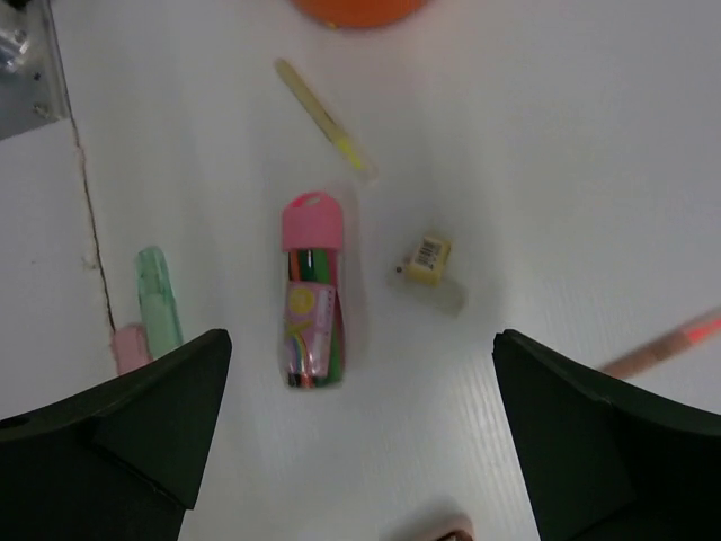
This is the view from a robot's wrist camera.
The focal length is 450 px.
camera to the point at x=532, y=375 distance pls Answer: 11.6 centimeters
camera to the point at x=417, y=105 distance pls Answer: 32.3 centimeters
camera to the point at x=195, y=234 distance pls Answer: 34.6 centimeters
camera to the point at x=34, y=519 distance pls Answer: 6.3 centimeters
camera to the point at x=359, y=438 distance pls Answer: 32.2 centimeters
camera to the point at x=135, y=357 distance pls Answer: 34.6 centimeters
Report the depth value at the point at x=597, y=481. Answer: 8.5 centimeters
